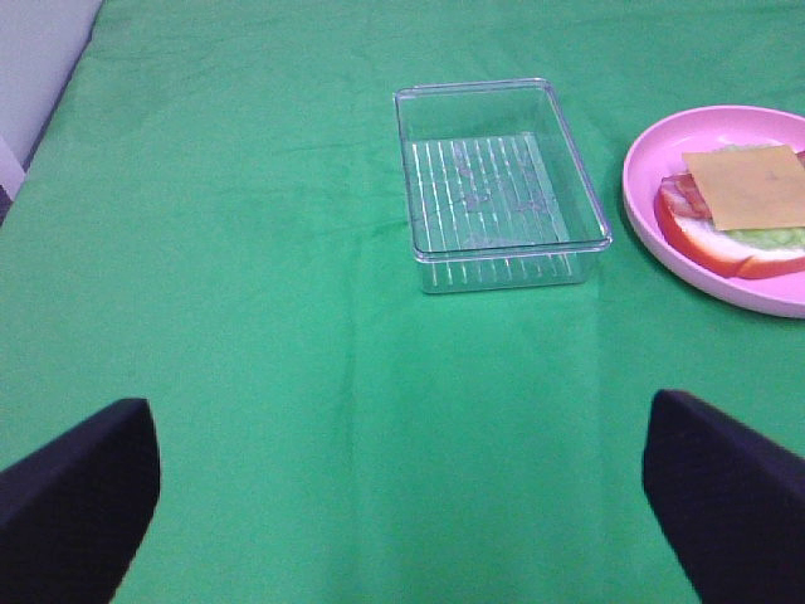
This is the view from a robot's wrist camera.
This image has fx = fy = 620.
In the gripper's forward direction, the gap from the tips to the cheese measures thirty-six centimetres.
From the hand's current position, the cheese is to the right.
